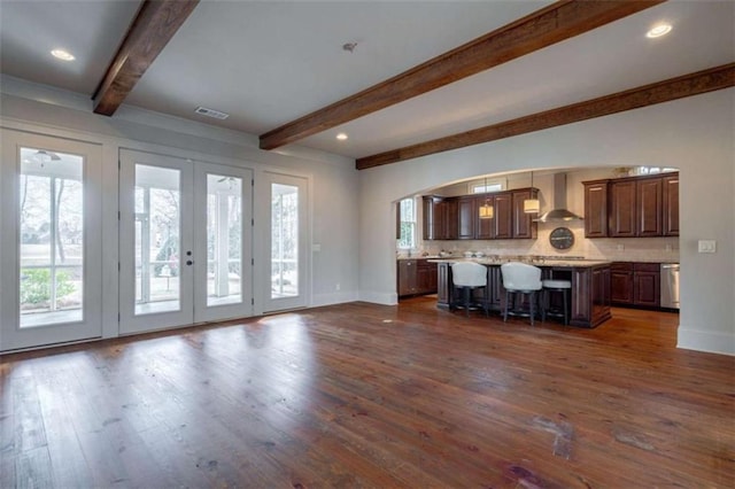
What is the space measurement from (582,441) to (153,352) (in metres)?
4.09

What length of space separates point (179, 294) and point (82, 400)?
2575 mm

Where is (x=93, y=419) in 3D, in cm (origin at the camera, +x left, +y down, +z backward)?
(187, 120, -246)

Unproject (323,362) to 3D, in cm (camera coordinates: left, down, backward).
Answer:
(45, 119, -366)

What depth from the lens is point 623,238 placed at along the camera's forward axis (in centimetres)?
728

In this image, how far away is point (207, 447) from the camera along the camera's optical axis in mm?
2137

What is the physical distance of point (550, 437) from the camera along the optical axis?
7.30 ft

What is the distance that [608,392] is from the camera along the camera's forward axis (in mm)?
2922

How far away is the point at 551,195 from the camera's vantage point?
8344 mm

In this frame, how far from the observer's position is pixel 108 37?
124 inches

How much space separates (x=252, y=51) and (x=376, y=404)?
3.29 m

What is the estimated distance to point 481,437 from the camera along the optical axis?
223 cm

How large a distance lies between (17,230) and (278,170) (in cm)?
350

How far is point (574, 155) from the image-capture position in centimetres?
484

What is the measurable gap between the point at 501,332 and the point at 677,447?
2824 mm

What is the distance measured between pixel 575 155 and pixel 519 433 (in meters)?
3.93

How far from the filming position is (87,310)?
448 centimetres

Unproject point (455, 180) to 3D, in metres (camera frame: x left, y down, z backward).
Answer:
(-1.52, -1.10, -6.25)

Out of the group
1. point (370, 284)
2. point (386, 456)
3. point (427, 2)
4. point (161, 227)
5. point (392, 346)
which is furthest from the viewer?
point (370, 284)

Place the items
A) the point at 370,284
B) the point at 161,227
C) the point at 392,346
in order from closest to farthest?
the point at 392,346
the point at 161,227
the point at 370,284

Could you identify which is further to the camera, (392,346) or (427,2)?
(392,346)

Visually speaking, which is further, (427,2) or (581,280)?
(581,280)

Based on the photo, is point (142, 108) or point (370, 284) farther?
point (370, 284)
